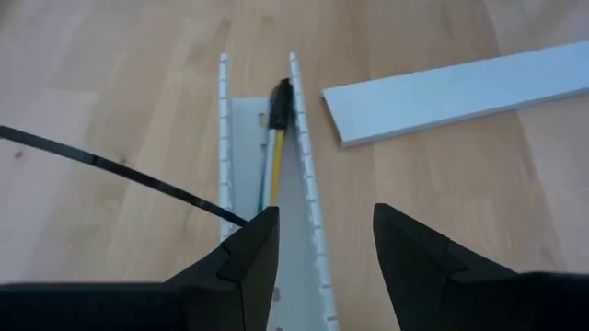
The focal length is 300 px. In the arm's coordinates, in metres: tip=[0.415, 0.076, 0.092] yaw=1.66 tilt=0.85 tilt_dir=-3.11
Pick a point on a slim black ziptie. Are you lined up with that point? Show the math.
Slim black ziptie: at (189, 198)
Going straight down, the gripper lands at: (312, 249)
Error right in the image: about -0.059 m
Error up in the image: about 0.018 m
Image right, in the arm's axes = (cos(yaw), sin(yaw)) = (cos(1.66), sin(1.66)) = (-0.089, 0.996)
Image up, in the arm's axes = (-sin(yaw), cos(yaw)) = (-0.996, -0.089)
Move = error right * image right + error up * image up = -0.059 * (-0.089, 0.996) + 0.018 * (-0.996, -0.089) = (-0.013, -0.060) m
Target = tip + move = (0.415, 0.076) + (-0.013, -0.060) = (0.402, 0.016) m
Distance to move = sqrt((-0.013)^2 + (-0.060)^2) = 0.061 m
Lined up (within 0.02 m)? 0.061 >= 0.02, so no
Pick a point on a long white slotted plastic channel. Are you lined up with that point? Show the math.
Long white slotted plastic channel: at (304, 306)
Going straight down, the gripper lands at: (312, 249)
Error right in the image: about -0.001 m
Error up in the image: about -0.024 m
Image right, in the arm's axes = (cos(yaw), sin(yaw)) = (cos(1.66), sin(1.66)) = (-0.089, 0.996)
Image up, in the arm's axes = (-sin(yaw), cos(yaw)) = (-0.996, -0.089)
Move = error right * image right + error up * image up = -0.001 * (-0.089, 0.996) + (-0.024) * (-0.996, -0.089) = (0.024, 0.001) m
Target = tip + move = (0.415, 0.076) + (0.024, 0.001) = (0.439, 0.077) m
Distance to move = sqrt(0.024^2 + 0.001^2) = 0.024 m
Lined up (within 0.02 m)? 0.024 >= 0.02, so no
